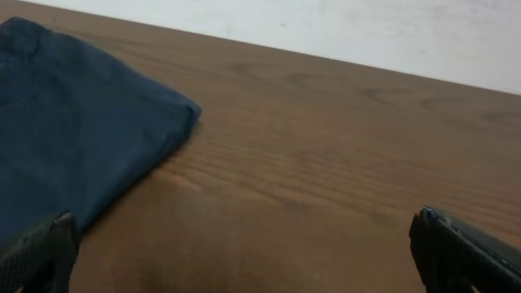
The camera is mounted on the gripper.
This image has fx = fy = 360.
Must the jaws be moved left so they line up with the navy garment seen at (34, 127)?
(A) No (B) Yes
(B)
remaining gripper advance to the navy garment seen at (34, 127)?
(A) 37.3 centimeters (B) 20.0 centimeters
(B)
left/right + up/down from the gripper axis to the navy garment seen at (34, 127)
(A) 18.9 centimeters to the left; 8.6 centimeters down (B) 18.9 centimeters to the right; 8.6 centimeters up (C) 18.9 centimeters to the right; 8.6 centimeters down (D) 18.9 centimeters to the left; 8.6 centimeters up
(A)
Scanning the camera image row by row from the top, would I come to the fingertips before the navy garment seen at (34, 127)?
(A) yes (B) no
(B)
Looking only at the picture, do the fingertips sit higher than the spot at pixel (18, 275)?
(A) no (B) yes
(B)
